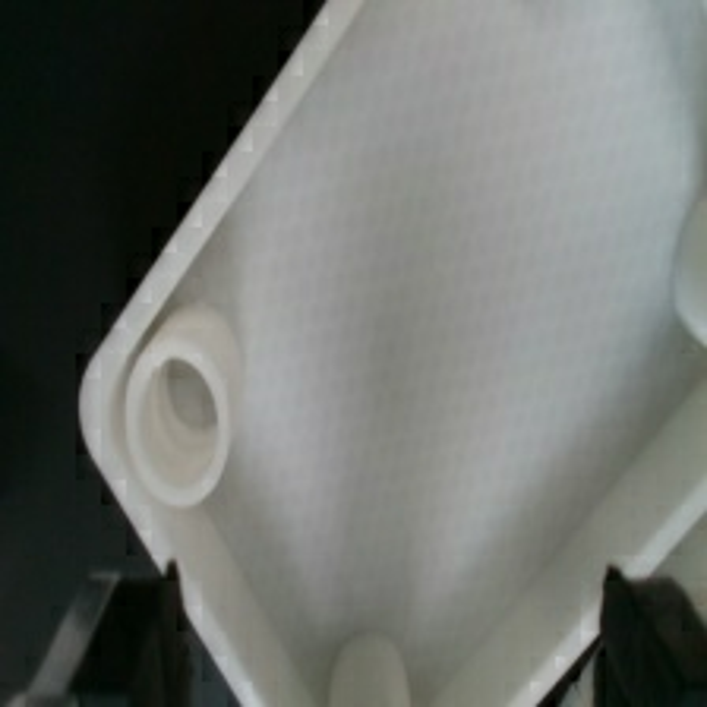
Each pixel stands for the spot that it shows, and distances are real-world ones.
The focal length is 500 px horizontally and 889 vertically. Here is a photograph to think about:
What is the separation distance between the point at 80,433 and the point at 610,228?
0.203 meters

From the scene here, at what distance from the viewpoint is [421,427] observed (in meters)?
0.194

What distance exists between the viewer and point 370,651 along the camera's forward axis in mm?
202

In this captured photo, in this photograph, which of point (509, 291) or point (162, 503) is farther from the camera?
point (509, 291)

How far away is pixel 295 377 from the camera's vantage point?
0.616 feet

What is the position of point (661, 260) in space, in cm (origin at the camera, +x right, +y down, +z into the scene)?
(11.2, -1.8, 18.5)

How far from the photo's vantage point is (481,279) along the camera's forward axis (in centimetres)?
18.4

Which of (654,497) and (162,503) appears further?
(654,497)

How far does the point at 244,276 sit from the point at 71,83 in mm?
67

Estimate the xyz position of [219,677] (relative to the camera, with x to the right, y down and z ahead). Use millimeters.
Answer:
(-59, 78, 212)

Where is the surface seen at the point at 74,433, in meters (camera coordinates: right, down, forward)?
(-0.108, 0.018, 0.191)

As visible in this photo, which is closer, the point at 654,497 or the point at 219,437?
the point at 219,437

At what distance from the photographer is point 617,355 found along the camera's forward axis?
19.1 cm

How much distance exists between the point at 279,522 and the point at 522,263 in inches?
4.28

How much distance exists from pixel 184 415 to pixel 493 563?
125 mm

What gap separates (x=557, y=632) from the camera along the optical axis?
185 millimetres

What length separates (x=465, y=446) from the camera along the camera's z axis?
0.196 meters

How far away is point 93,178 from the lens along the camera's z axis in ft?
0.573

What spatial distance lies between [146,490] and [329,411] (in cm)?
6.6

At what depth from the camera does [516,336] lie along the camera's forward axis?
0.189 m

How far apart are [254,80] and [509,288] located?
10.1 centimetres
